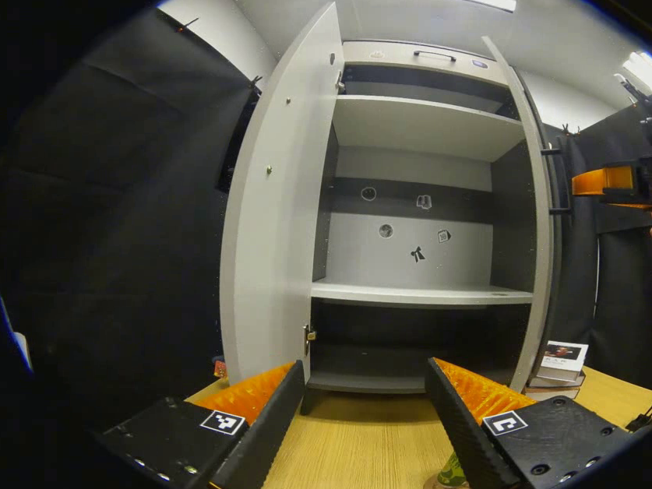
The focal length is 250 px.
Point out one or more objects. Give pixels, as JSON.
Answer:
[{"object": "small green-labelled bottle", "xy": [449, 472]}, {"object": "wooden table", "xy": [352, 454]}]

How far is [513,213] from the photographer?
19.37 inches

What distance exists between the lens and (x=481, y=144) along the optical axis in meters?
0.52

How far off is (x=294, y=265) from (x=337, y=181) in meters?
0.45

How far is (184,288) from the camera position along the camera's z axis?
71.9 cm

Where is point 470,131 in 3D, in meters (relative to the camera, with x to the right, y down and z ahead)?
(0.337, -0.325, 0.476)

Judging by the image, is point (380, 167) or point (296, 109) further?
point (380, 167)

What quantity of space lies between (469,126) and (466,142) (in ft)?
0.27

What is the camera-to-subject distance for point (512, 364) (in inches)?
15.18

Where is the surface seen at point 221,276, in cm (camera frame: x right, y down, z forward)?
(-7.9, 2.5, 17.4)

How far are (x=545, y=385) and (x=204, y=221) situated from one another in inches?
48.33

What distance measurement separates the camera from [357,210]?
677 millimetres

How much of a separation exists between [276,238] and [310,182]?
0.489 ft

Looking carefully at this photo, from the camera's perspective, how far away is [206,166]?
0.82 m

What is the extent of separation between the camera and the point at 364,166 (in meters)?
0.68

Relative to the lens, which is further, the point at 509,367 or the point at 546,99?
the point at 546,99

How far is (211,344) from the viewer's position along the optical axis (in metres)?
0.79

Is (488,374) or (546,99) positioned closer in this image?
(488,374)
